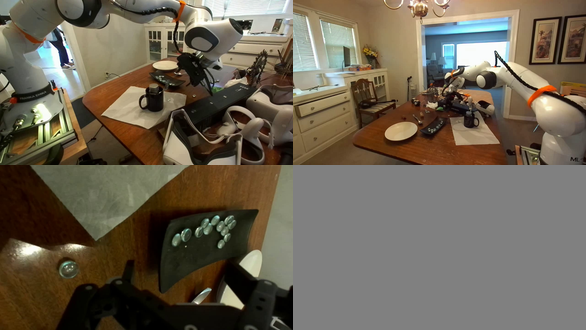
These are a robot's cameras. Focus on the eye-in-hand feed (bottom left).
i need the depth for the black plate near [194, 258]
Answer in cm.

Roughly 29.3 centimeters

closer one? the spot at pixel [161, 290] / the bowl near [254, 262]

The spot at pixel [161, 290]

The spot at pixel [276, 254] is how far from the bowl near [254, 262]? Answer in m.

Roughly 1.771 meters

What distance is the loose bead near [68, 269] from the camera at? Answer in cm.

Roughly 16.7 centimeters

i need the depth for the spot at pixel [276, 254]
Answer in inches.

Roughly 72.9 inches

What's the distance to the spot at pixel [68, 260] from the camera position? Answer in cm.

Roughly 16.6 centimeters

